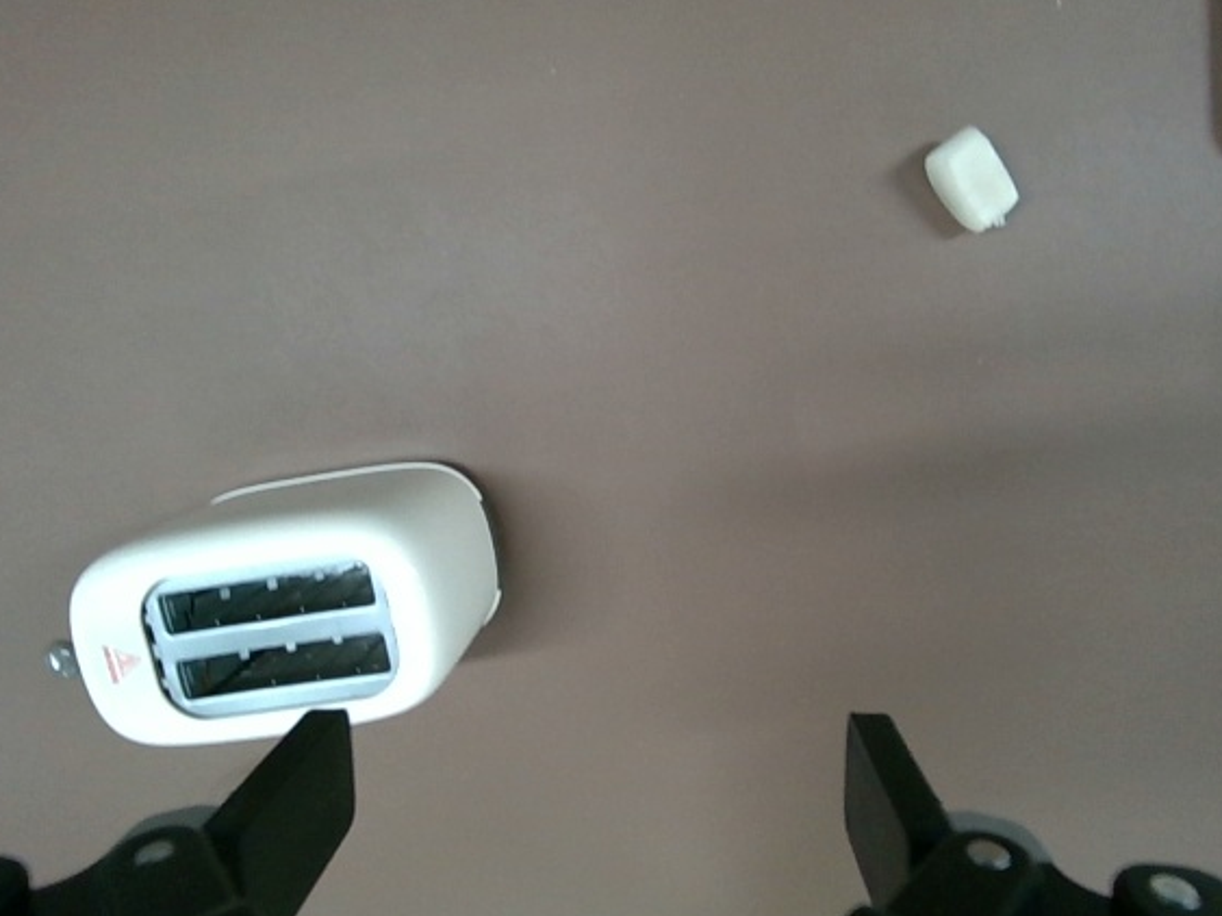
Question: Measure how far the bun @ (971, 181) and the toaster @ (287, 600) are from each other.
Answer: 0.517 meters

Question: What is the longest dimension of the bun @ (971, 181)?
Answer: 0.069 meters

